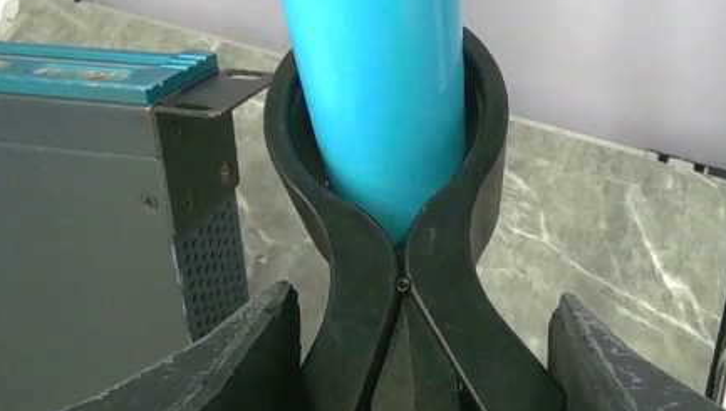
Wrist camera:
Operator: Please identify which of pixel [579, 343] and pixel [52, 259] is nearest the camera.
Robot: pixel [579, 343]
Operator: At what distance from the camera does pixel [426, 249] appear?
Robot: ~128 mm
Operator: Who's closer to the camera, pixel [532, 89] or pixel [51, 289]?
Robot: pixel [51, 289]
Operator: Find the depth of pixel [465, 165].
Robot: ~138 mm
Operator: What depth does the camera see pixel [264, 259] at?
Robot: ~535 mm
